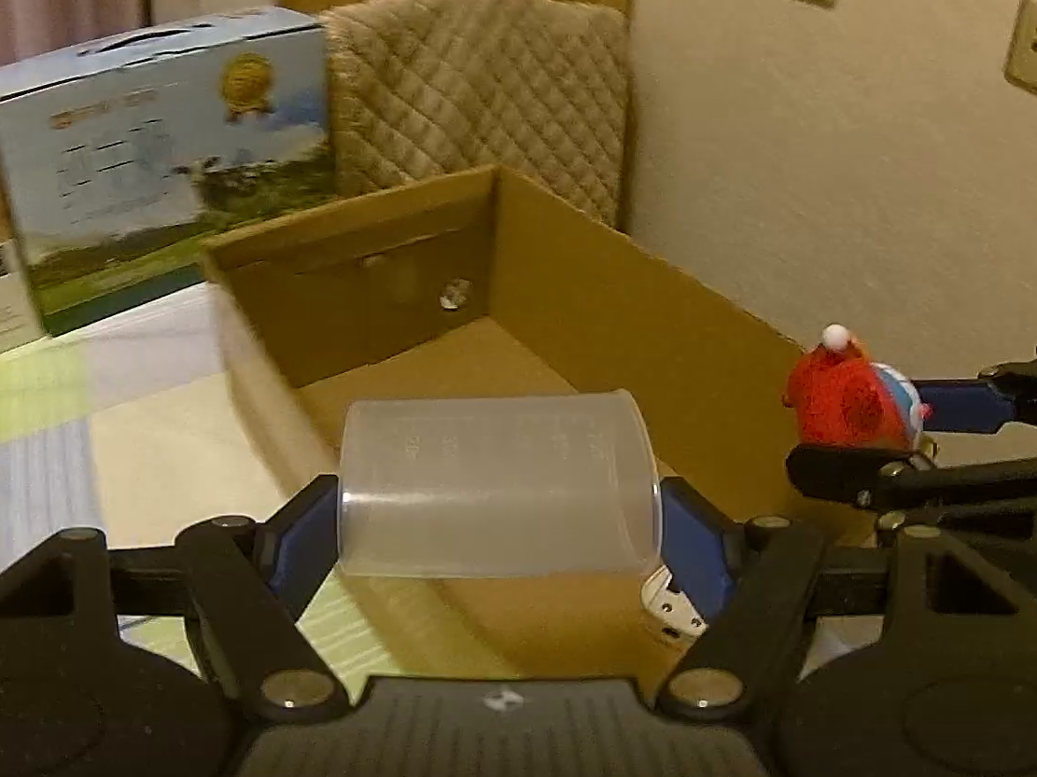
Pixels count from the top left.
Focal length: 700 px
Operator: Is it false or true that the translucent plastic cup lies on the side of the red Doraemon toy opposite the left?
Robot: false
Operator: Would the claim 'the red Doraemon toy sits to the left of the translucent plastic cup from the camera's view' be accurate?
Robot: no
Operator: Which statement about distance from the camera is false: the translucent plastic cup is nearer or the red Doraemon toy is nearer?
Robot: the red Doraemon toy is nearer
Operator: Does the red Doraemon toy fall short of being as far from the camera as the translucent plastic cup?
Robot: no
